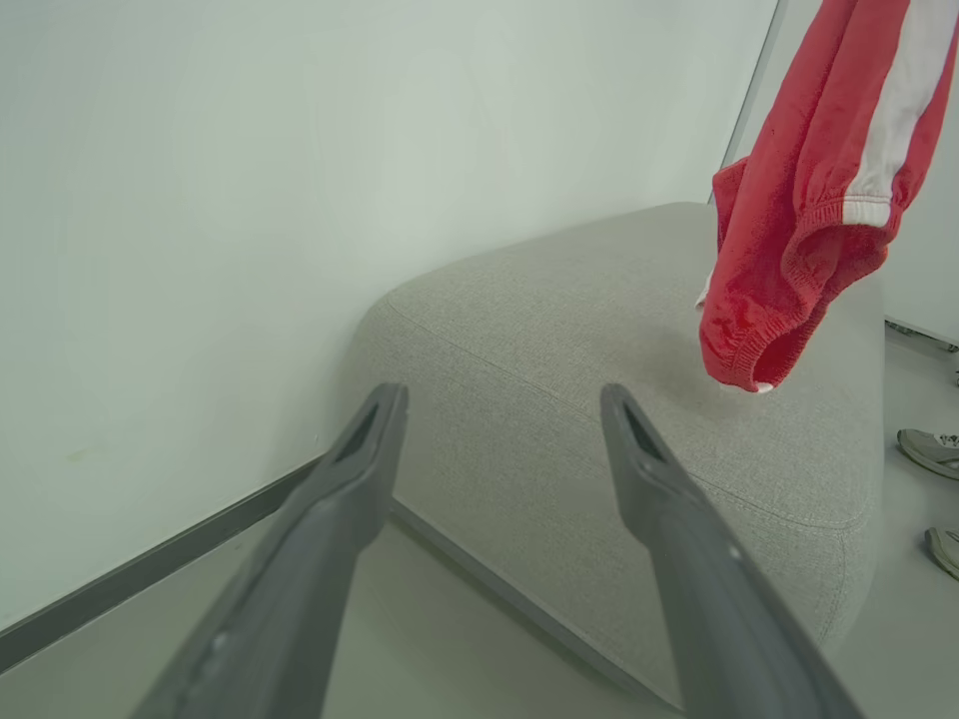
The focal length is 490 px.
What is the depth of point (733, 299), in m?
0.364
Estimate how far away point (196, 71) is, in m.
0.369
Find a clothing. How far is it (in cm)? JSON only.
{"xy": [817, 193], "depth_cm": 29.8}
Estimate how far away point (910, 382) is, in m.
1.402
